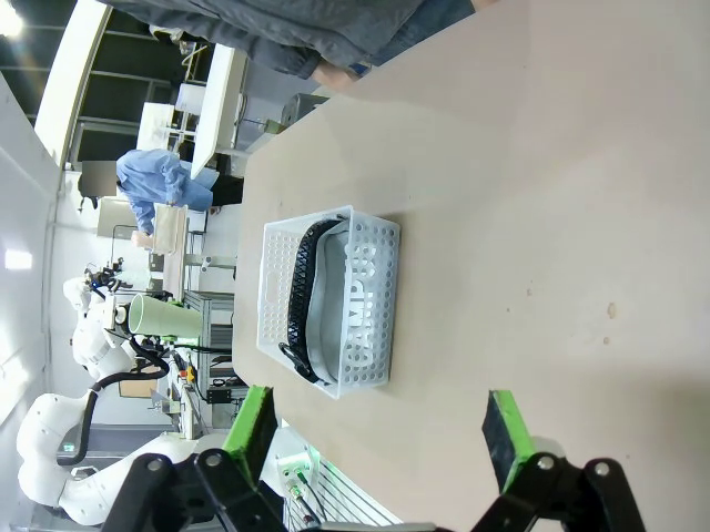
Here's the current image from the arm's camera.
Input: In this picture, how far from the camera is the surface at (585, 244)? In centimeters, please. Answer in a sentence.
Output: The surface at (585, 244) lies at roughly 27cm from the camera.
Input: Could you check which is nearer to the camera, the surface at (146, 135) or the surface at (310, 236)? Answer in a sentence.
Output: Of the surface at (310, 236) and the surface at (146, 135), the one nearer the lens is the surface at (310, 236).
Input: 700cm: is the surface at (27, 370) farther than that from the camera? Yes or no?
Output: no
